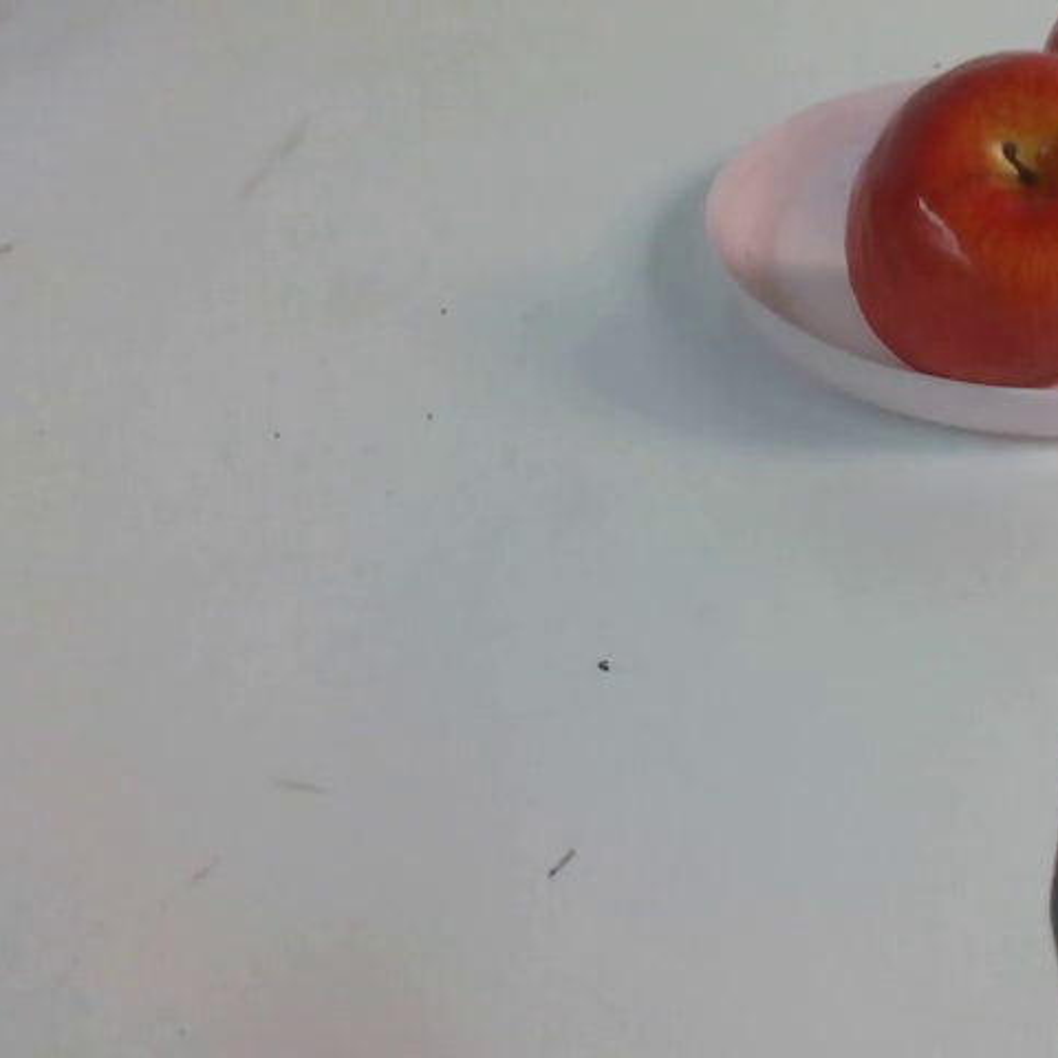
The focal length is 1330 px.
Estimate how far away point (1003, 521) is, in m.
0.320
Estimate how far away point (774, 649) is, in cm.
29.5
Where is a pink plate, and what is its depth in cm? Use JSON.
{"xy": [801, 221], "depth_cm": 42.3}
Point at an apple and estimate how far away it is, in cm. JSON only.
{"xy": [1017, 217], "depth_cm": 30.3}
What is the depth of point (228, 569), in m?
0.329
